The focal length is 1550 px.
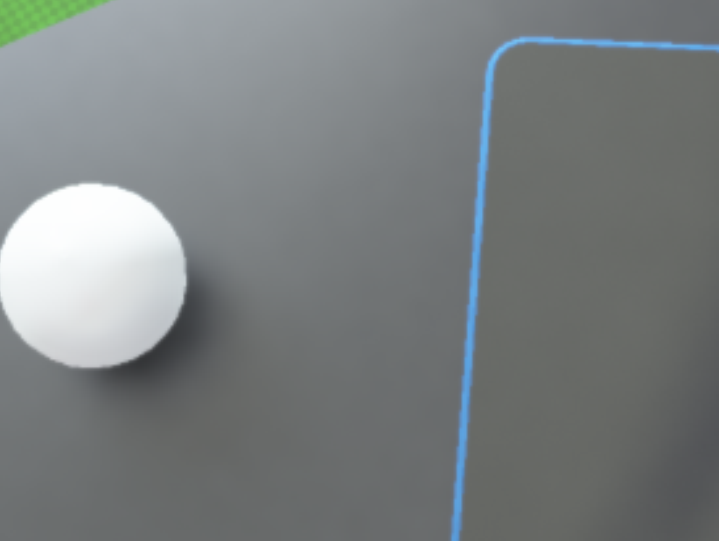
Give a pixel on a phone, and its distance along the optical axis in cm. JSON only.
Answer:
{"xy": [620, 358], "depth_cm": 38.6}

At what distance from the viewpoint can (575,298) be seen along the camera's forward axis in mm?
391

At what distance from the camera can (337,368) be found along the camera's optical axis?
404 millimetres

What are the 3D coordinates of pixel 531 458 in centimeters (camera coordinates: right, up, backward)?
(4.3, -4.7, -38.3)

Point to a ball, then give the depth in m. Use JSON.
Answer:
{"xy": [93, 277], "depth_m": 0.372}

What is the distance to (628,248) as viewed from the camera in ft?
1.289

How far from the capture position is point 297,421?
1.318 ft

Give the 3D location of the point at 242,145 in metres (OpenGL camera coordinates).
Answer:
(-0.031, 0.034, -0.422)

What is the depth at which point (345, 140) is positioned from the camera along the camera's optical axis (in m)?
0.419

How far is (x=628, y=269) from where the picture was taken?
15.41 inches

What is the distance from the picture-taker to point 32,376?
1.358 feet

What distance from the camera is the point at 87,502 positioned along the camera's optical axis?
1.325ft
